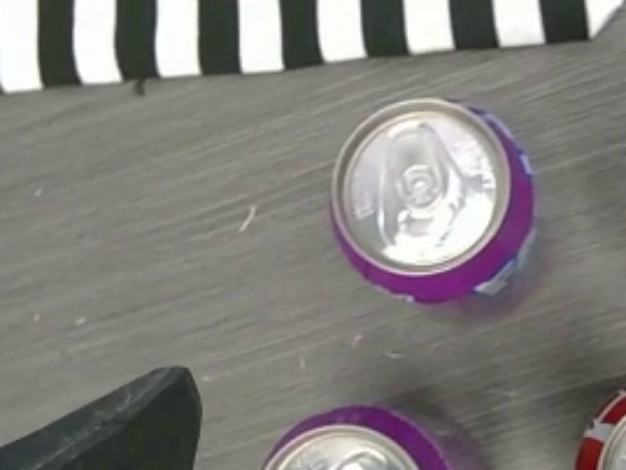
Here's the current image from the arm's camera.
Along the camera's viewing axis, point (559,108) is 37.8 cm out.
Along the camera's viewing axis, point (541,57) is 38.4 cm out.
Along the camera's viewing axis, point (489,173) is 27.0 cm out.
Along the camera's viewing axis, point (513,154) is 27.5 cm out.
Along the camera's viewing axis, point (280,189) is 40.9 cm out.
Along the camera's viewing axis, point (240,33) is 42.2 cm out.
Straight-line distance, point (513,154) to point (240,33): 18.5 cm.
The distance from the camera to point (161,340) is 41.4 cm.
